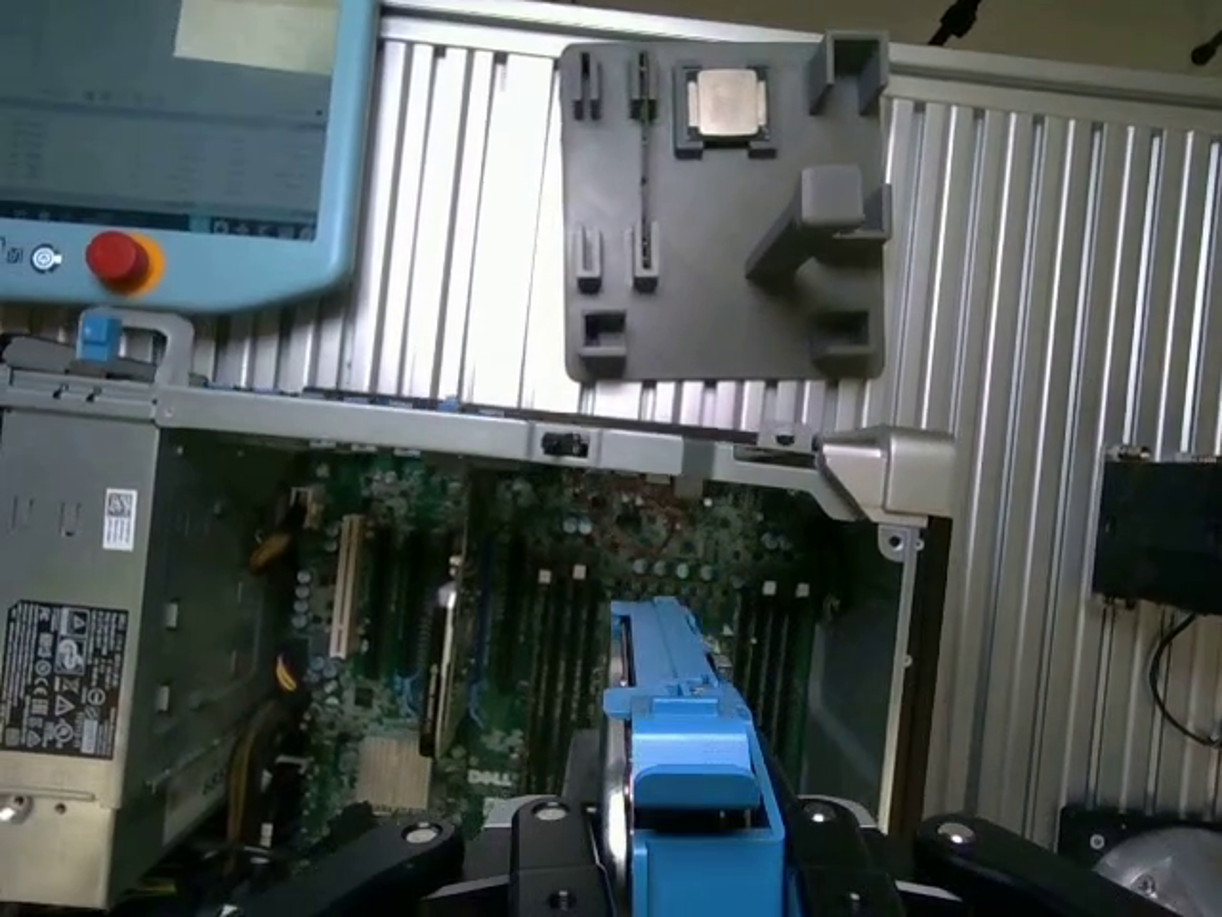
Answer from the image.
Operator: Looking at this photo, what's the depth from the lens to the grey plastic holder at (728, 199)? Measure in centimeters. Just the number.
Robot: 48.3
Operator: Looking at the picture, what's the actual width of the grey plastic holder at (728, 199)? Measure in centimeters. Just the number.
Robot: 19.9
